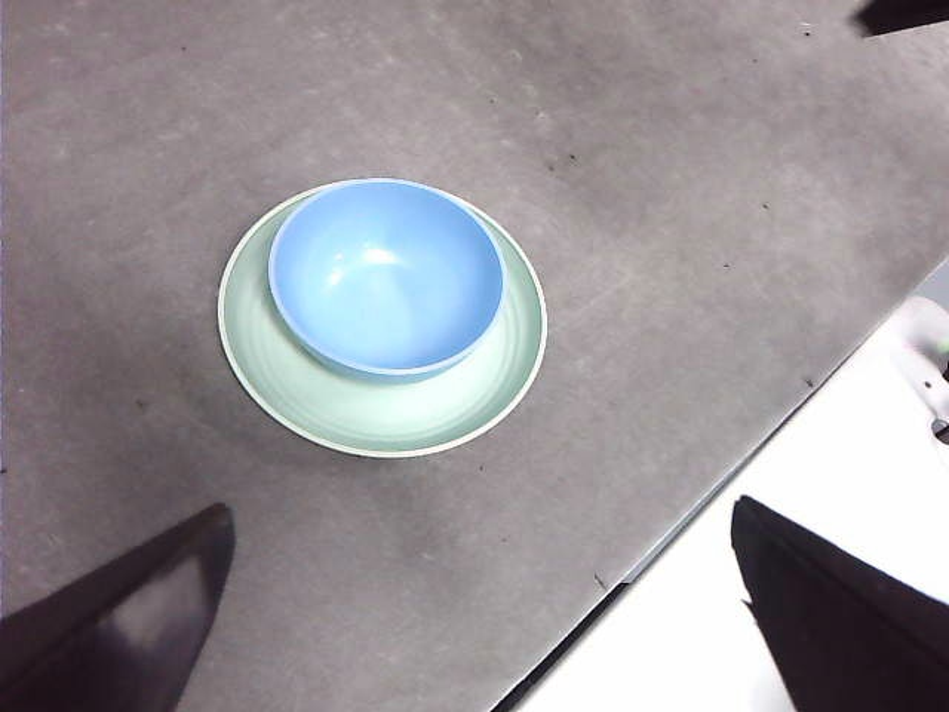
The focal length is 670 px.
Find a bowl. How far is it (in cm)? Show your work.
Location: (387, 275)
Opposite edges: (268, 266), (502, 292)
Size in the image = √((502 − 268)² + (292 − 266)²) = 235 px
Actual size ≈ 14.1 cm
Distance from the camera = focal length × actual size / size in the image = 670 × 14.1 / 235 = 40.2 cm
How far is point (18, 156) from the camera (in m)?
0.443
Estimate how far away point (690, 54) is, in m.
0.634
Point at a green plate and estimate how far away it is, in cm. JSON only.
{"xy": [353, 416], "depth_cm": 39.6}
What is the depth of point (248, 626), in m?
0.341
